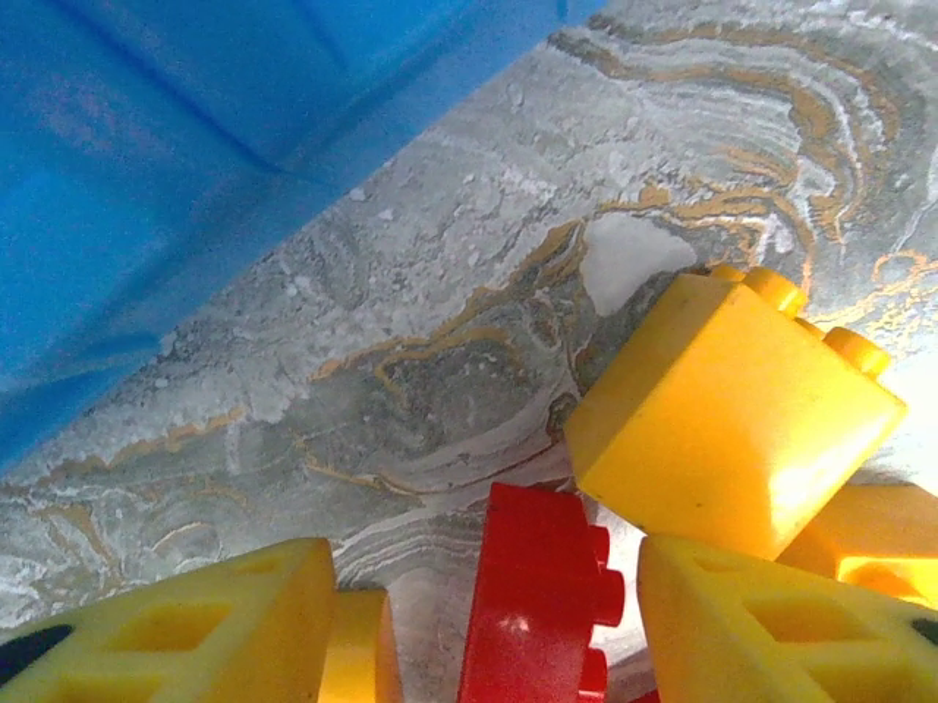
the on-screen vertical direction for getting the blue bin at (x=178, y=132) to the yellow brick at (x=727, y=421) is down
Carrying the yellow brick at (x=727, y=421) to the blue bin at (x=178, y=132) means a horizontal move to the left in the frame.
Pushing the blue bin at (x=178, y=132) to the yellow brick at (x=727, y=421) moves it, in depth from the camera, farther
